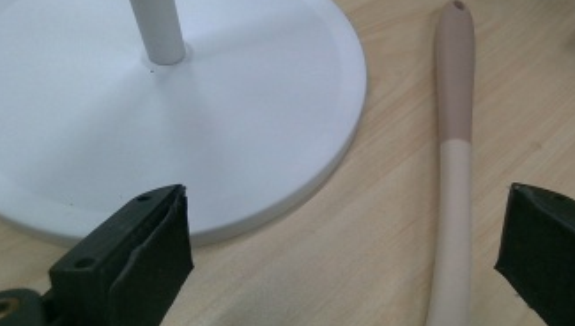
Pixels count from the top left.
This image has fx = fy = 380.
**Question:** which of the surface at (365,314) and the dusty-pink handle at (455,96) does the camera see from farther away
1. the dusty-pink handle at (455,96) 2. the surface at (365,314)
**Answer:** 1

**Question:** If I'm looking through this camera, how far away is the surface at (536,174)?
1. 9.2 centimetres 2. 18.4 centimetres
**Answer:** 2

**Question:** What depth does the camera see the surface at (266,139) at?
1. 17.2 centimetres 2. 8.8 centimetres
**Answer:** 1

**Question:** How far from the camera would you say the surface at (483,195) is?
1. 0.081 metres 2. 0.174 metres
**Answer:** 2

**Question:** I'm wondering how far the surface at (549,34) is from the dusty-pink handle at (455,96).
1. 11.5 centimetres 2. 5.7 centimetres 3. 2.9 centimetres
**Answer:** 1

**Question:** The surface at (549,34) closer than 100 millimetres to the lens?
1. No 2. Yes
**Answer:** 1

